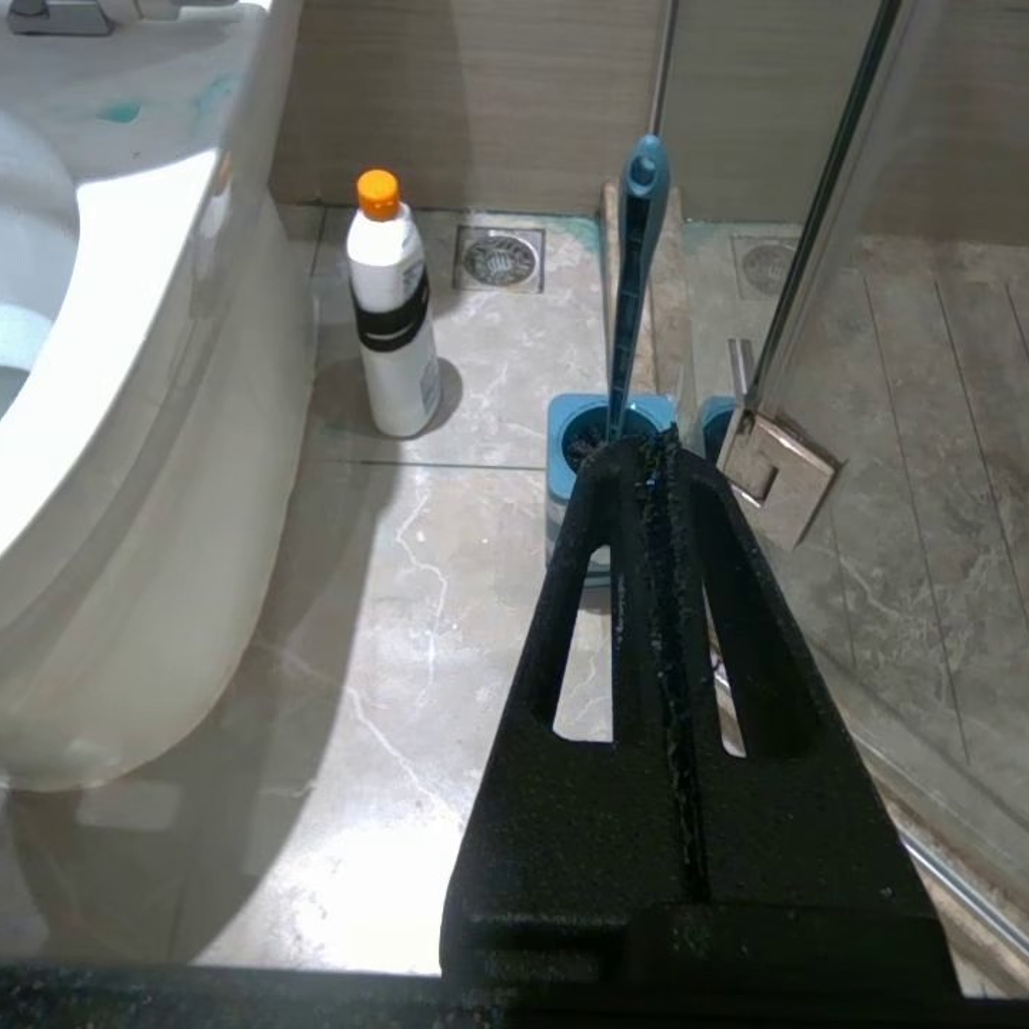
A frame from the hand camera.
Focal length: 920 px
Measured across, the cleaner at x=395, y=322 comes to 5.8 cm.
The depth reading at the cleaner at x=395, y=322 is 70.2 cm.
